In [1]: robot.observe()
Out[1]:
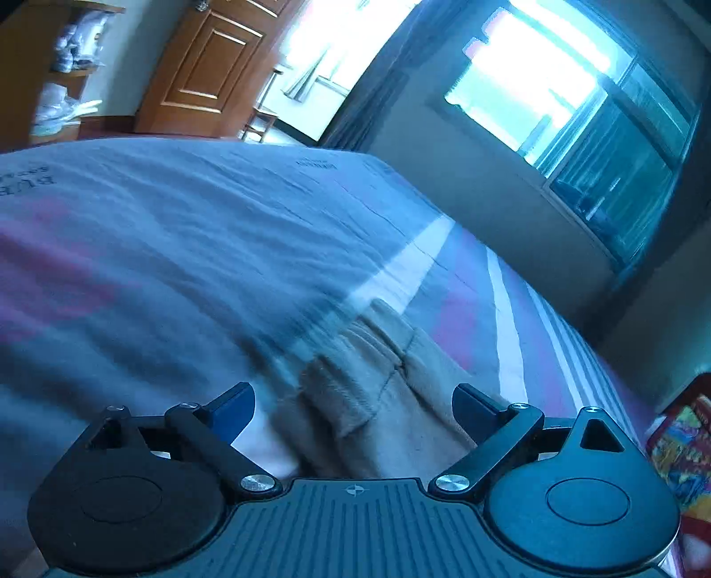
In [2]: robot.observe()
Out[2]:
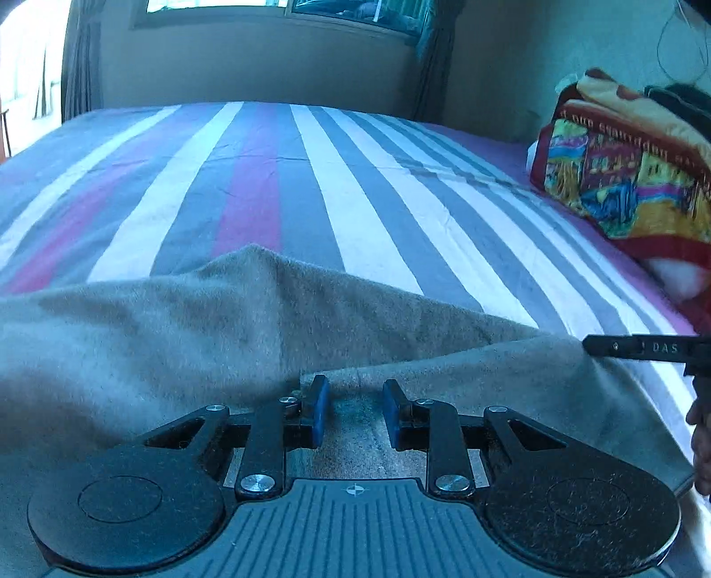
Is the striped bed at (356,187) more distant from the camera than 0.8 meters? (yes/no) no
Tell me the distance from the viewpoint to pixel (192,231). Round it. 0.27 meters
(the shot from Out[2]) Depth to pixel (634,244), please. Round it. 0.51 meters
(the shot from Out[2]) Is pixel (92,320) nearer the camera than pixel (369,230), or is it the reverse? pixel (92,320)
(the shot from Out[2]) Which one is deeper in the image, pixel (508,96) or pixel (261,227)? pixel (508,96)
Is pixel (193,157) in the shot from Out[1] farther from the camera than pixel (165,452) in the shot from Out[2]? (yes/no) yes
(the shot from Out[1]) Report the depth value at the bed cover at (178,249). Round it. 0.22 meters
